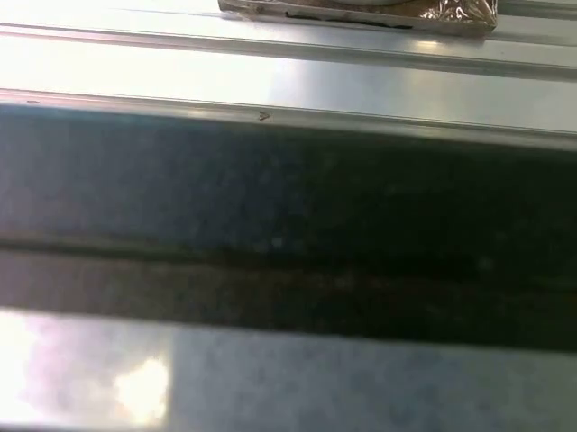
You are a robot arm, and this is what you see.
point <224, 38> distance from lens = 20.8cm
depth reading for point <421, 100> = 20.5cm
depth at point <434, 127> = 20.4cm
